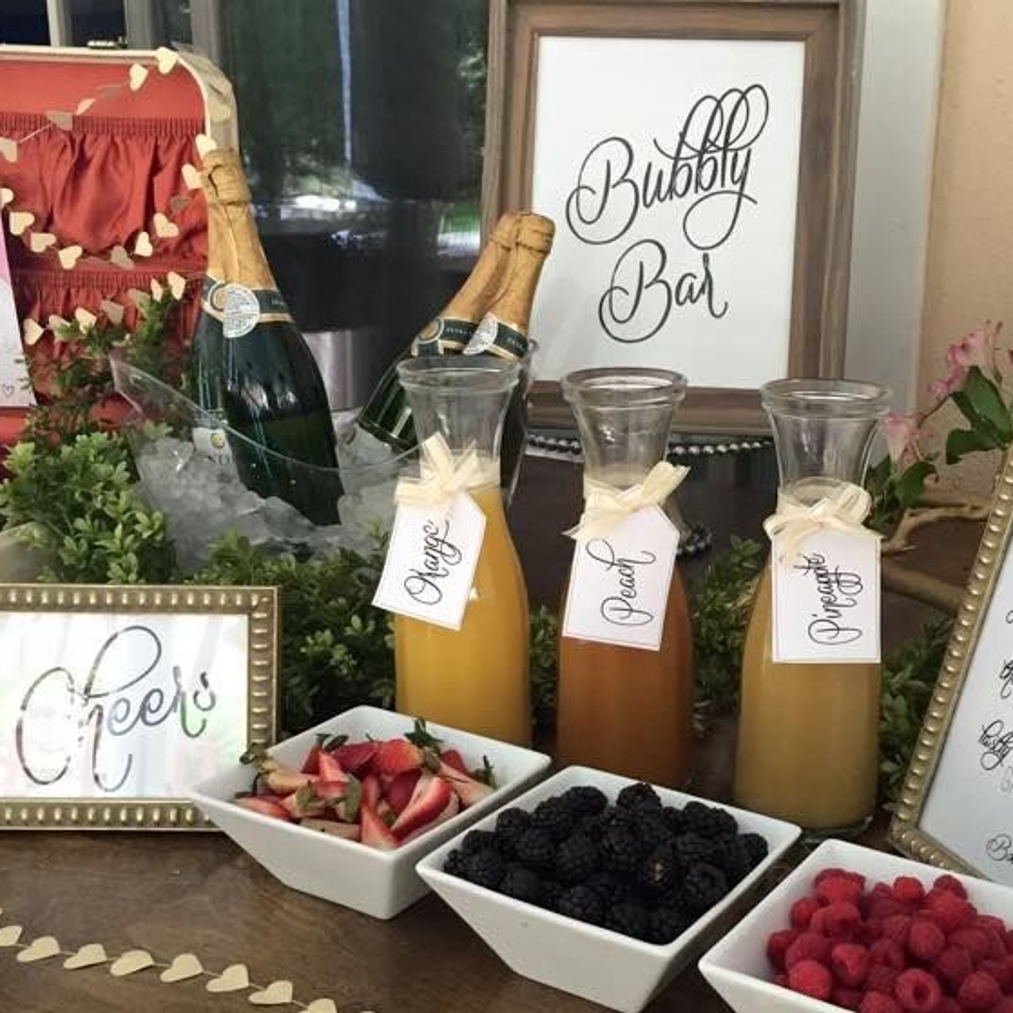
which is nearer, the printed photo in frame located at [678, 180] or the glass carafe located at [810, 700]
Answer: The glass carafe.
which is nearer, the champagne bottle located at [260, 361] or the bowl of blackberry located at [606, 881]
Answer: The bowl of blackberry.
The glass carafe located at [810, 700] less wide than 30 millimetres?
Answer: No.
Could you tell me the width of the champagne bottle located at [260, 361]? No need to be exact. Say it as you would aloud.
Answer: Eighty-six millimetres.
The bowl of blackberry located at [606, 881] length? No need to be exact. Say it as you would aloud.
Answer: One hundred eighty-six millimetres.
